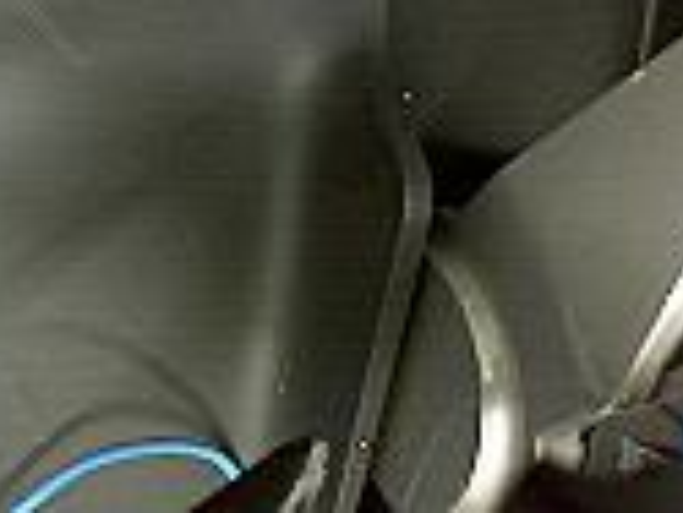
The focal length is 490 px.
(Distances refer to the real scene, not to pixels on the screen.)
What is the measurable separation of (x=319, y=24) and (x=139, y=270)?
0.106 metres

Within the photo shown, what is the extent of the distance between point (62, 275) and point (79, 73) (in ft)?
0.206

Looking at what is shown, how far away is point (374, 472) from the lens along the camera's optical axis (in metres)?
0.202

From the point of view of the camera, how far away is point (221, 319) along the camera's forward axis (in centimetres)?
18.8

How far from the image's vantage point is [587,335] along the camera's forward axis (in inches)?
5.02

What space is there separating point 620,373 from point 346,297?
0.092 meters

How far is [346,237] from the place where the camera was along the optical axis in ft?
0.572

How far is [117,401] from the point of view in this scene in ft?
0.589

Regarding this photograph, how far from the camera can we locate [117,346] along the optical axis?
0.175 metres

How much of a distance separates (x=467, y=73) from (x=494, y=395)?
0.527 ft

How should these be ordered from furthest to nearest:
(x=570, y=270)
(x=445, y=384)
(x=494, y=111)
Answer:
(x=494, y=111)
(x=445, y=384)
(x=570, y=270)

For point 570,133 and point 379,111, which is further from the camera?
point 379,111

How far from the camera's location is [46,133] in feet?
0.498

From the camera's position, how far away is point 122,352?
0.176m

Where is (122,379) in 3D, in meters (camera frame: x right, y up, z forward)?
(-0.077, -0.044, 0.179)

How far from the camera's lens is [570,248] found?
0.435ft

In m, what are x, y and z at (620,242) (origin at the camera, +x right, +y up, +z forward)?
(0.073, 0.004, 0.123)

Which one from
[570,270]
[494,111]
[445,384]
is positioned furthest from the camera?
[494,111]

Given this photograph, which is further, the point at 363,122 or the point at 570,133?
the point at 363,122

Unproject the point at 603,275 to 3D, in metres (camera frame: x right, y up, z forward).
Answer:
(0.070, -0.005, 0.126)

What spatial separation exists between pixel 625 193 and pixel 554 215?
0.020 metres

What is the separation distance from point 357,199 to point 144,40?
8.2 cm

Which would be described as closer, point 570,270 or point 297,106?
point 570,270
